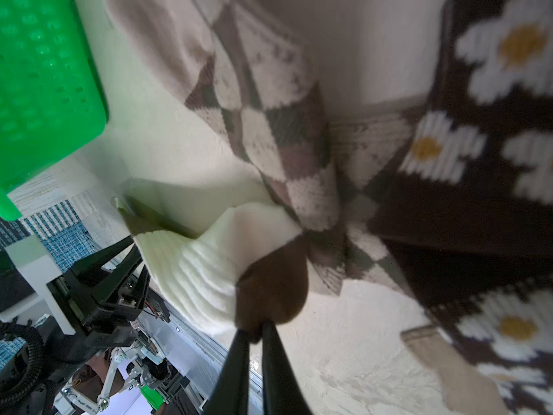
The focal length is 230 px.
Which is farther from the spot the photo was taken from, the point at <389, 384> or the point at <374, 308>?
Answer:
point at <389, 384>
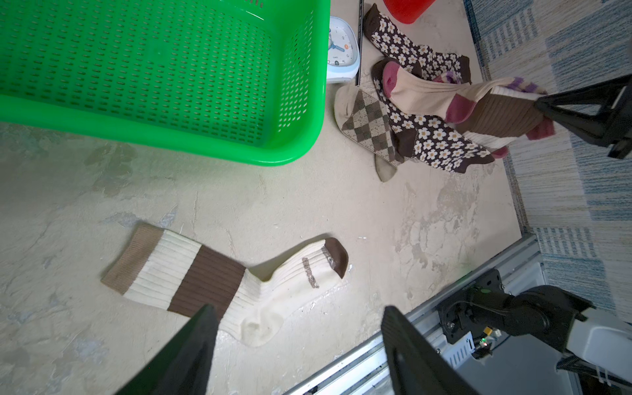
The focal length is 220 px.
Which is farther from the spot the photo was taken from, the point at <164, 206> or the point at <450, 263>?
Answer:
point at <450, 263>
